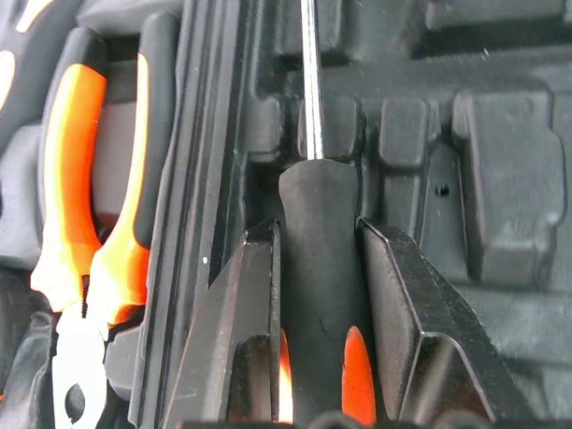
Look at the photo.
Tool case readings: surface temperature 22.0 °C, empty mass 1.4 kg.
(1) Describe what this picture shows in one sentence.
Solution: A gripper holds a tool with a black and orange handle and a metal shaft over a black molded tool case, with orange-and-black pliers at the left.
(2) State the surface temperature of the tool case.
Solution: 22.0 °C
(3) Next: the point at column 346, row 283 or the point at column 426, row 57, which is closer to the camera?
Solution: The point at column 346, row 283
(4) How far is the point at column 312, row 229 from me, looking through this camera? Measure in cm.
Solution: 8.2 cm
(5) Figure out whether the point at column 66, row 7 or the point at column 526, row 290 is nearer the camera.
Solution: The point at column 526, row 290
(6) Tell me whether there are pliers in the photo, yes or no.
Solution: Yes
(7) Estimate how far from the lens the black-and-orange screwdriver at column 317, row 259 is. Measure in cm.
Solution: 8.0 cm
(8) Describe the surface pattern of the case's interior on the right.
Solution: Molded raised shapes and recesses
